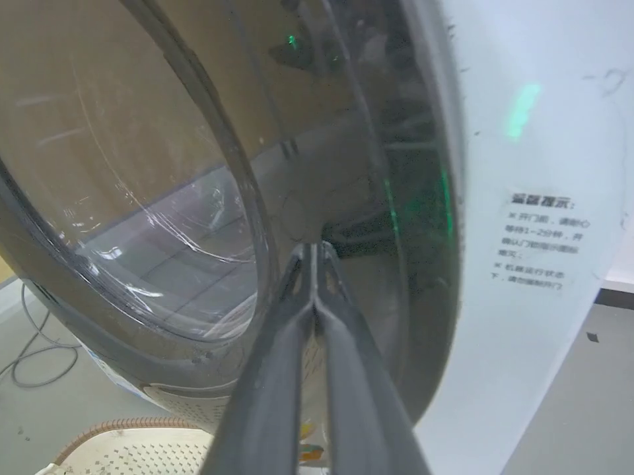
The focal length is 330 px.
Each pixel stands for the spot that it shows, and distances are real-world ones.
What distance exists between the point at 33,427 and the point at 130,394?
0.613ft

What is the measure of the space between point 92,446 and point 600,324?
3.043 ft

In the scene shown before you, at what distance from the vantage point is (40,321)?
32.86 inches

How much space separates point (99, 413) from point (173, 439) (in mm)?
289

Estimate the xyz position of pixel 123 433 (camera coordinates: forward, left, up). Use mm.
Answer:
(427, 263, -268)

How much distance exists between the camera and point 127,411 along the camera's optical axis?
1.985ft

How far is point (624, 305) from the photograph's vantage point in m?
0.69

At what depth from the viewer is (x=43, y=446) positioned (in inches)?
21.89

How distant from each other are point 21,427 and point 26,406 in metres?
0.05

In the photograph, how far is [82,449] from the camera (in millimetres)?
411

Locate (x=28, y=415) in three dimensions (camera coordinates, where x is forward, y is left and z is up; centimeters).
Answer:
(60.7, 57.3, -35.6)

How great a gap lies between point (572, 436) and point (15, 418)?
101.2cm

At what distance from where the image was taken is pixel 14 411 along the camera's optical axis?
2.024 feet

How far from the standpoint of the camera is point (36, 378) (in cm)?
68.3

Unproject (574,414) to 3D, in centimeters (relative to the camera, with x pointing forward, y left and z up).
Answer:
(53.1, -42.6, -29.3)

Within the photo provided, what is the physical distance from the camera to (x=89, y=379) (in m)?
0.67

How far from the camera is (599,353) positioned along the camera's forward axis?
615 millimetres
